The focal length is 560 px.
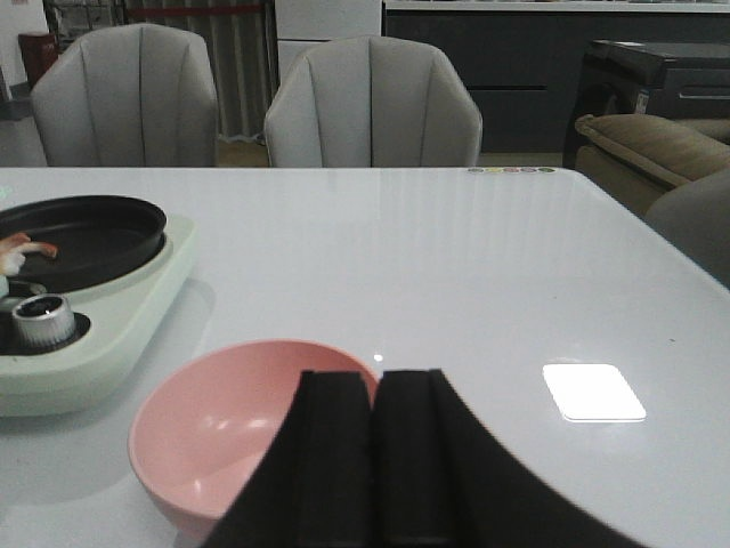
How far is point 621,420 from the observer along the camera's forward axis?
0.389 metres

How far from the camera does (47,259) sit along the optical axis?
0.463 m

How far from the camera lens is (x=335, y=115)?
1.243 m

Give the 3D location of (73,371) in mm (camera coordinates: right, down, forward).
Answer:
(-181, 67, 345)

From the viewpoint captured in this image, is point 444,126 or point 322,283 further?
point 444,126

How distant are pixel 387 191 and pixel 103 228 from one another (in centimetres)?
41.8

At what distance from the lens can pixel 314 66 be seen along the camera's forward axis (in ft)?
4.019

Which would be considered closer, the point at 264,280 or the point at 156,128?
the point at 264,280

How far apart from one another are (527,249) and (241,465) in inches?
16.94

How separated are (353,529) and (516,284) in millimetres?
521

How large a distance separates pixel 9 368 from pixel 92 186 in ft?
1.714

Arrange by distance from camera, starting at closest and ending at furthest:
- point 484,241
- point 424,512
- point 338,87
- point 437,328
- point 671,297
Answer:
point 424,512, point 437,328, point 671,297, point 484,241, point 338,87

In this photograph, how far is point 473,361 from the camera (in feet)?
1.475

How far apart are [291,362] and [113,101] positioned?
4.456 ft

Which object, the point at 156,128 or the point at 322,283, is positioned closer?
the point at 322,283

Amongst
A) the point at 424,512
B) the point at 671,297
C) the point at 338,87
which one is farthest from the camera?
the point at 338,87

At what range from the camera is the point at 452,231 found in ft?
2.279

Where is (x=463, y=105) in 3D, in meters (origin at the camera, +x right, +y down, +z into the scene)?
(0.186, -0.311, 1.112)

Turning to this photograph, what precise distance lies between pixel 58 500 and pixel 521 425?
0.288 metres

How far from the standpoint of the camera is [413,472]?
8.4 centimetres

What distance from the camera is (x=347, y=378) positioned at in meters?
0.106

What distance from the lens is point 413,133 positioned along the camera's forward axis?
123.0 centimetres

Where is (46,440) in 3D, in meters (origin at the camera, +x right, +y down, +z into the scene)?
(-0.206, 0.113, 0.360)
